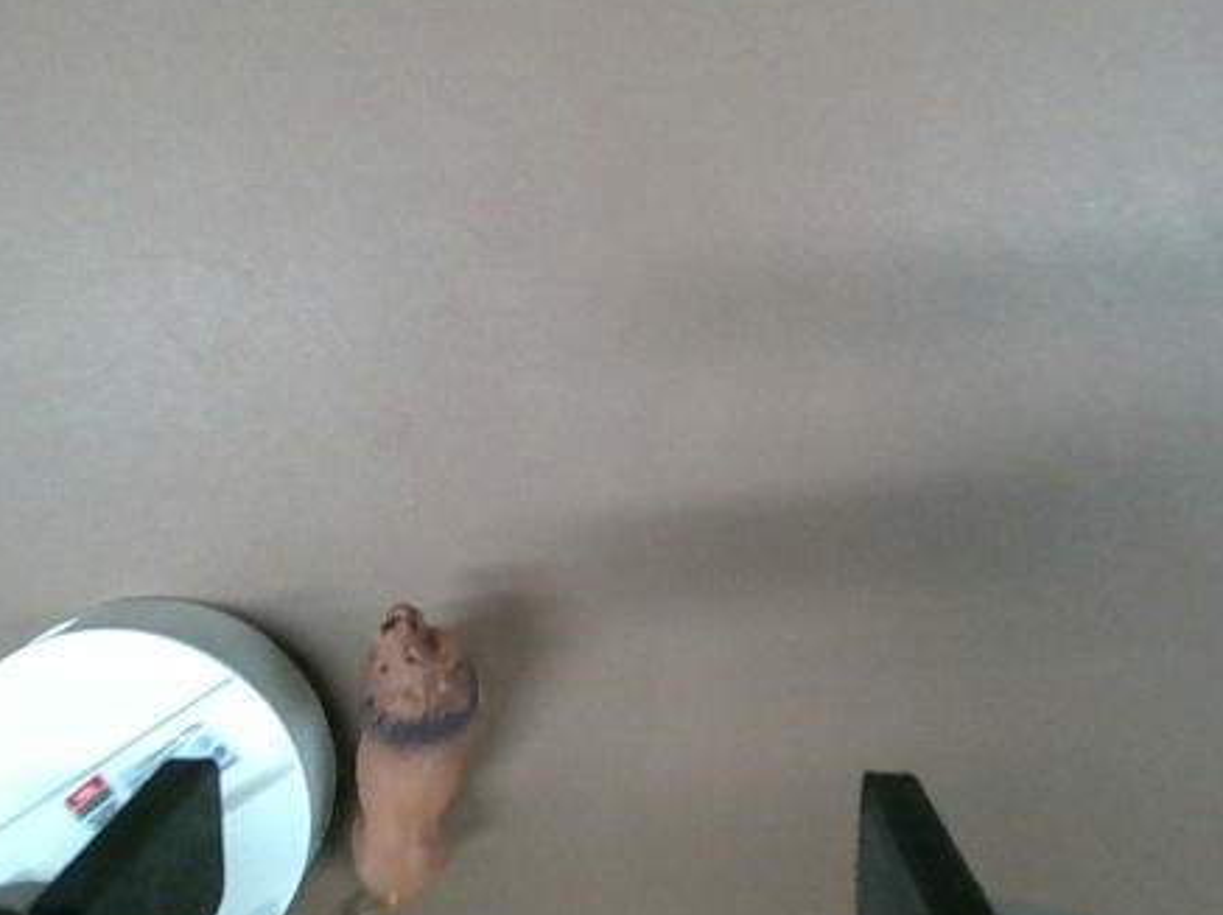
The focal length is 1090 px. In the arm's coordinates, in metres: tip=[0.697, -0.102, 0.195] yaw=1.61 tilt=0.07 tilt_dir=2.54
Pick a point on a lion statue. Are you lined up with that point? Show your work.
Lion statue: at (412, 779)
Going straight down, the gripper lands at: (556, 592)
Error right in the image ≈ -0.041 m
Error up in the image ≈ -0.040 m
Image right, in the arm's axes = (cos(yaw), sin(yaw)) = (cos(1.61), sin(1.61)) = (-0.039, 0.999)
Image up, in the arm's axes = (-sin(yaw), cos(yaw)) = (-0.999, -0.039)
Move = error right × image right + error up × image up = -0.041 × (-0.039, 0.999) + (-0.040) × (-0.999, -0.039) = (0.042, -0.039) m
Goal = tip + move = (0.697, -0.102) + (0.042, -0.039) = (0.739, -0.141) m
Distance to move = √(0.042² + (-0.039)²) = 0.057 m
Lined up (within 0.02 m)? 0.057 ≥ 0.02, so no
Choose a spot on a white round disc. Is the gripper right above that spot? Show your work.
White round disc: at (43, 742)
Going straight down, the gripper lands at: (556, 592)
Error right in the image ≈ -0.154 m
Error up in the image ≈ -0.036 m
Image right, in the arm's axes = (cos(yaw), sin(yaw)) = (cos(1.61), sin(1.61)) = (-0.039, 0.999)
Image up, in the arm's axes = (-sin(yaw), cos(yaw)) = (-0.999, -0.039)
Move = error right × image right + error up × image up = -0.154 × (-0.039, 0.999) + (-0.036) × (-0.999, -0.039) = (0.042, -0.152) m
Goal = tip + move = (0.697, -0.102) + (0.042, -0.152) = (0.739, -0.254) m
Distance to move = √(0.042² + (-0.152)²) = 0.158 m
Lined up (within 0.02 m)? 0.158 ≥ 0.02, so no
